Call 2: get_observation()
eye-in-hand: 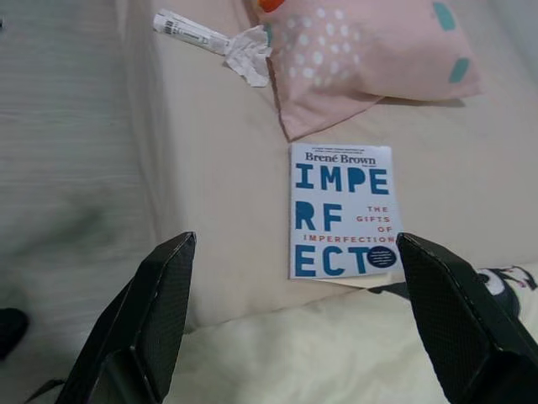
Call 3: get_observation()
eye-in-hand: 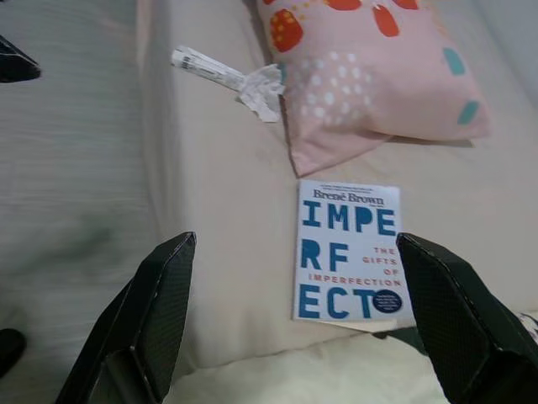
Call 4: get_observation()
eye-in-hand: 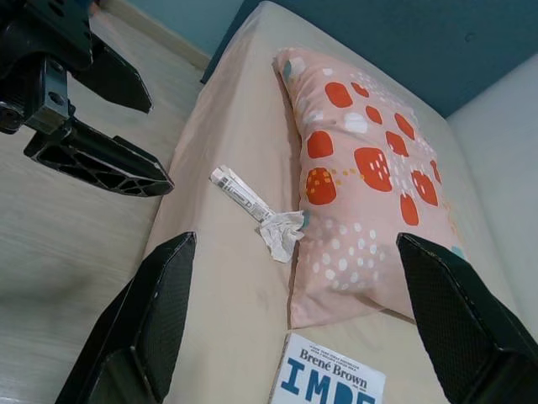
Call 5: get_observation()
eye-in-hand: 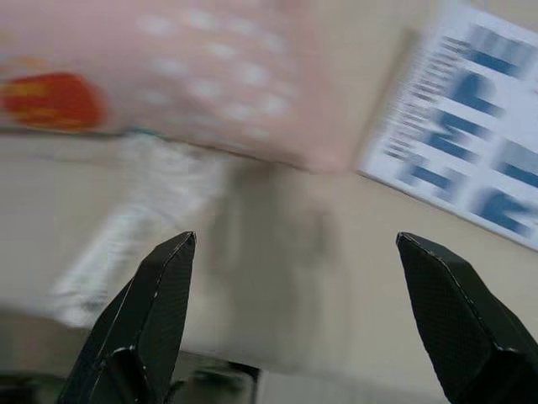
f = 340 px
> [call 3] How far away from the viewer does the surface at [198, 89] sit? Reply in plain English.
The camera is 537 millimeters from the surface at [198, 89].
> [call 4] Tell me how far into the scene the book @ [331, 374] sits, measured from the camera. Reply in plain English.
The depth is 484 millimeters.
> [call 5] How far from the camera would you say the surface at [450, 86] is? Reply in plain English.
It's about 284 millimeters away.
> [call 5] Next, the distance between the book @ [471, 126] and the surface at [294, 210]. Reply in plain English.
Somewhere around 162 millimeters.
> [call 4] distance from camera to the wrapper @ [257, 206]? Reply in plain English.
Approximately 581 millimeters.
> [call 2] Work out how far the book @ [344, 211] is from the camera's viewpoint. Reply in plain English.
It's roughly 470 millimeters from the lens.
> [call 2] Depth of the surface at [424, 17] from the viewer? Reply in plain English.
The surface at [424, 17] sits about 556 millimeters away.
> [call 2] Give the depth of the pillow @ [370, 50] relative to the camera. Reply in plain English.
Somewhere near 526 millimeters.
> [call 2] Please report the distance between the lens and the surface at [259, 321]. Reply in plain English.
Close to 367 millimeters.
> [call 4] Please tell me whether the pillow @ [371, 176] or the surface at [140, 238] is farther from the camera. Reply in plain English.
My answer is the surface at [140, 238].
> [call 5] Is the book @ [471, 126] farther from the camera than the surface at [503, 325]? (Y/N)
Y
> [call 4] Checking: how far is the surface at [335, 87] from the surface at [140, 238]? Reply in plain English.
They're about 620 millimeters apart.
